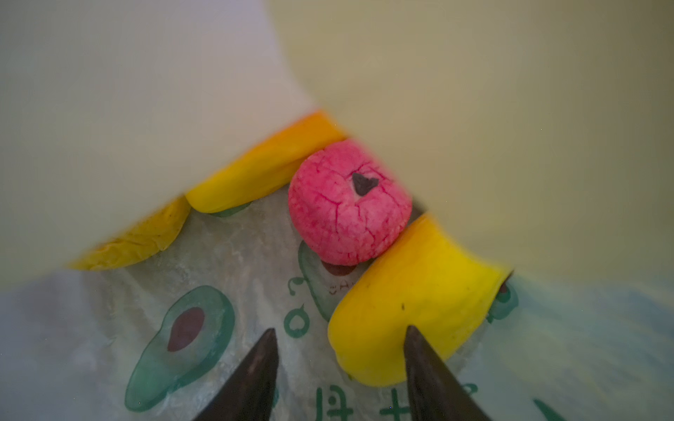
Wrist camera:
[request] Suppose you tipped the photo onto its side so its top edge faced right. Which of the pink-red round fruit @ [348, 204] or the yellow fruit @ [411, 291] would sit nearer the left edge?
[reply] the yellow fruit
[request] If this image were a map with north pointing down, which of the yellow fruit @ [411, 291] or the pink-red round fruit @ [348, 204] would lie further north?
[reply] the yellow fruit
